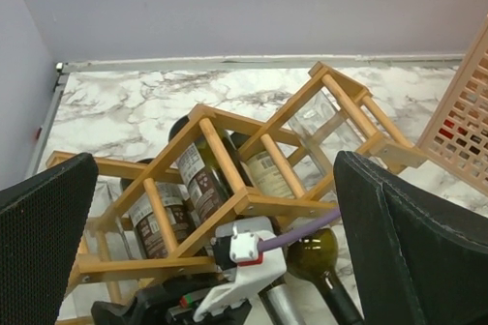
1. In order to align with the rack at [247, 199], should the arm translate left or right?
right
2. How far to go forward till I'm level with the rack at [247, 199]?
9.8 centimetres
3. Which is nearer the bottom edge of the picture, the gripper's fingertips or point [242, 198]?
point [242, 198]
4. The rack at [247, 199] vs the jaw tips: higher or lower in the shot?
lower
